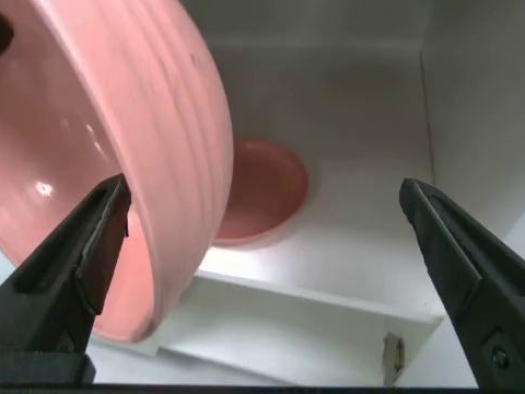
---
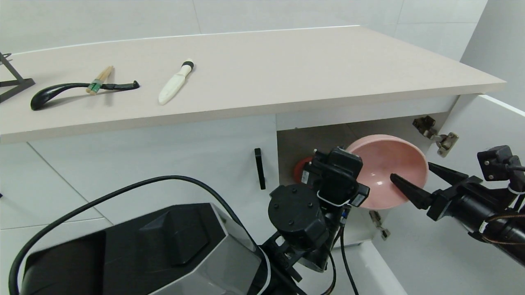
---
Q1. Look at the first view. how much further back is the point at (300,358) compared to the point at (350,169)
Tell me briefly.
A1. 88 millimeters, approximately.

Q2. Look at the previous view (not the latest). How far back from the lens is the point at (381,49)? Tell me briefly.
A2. 628 millimeters or so.

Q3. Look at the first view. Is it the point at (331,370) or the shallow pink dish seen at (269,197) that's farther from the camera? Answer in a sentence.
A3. The point at (331,370) is the more distant one.

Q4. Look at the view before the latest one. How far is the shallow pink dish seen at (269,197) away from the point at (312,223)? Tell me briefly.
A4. About 58 millimeters.

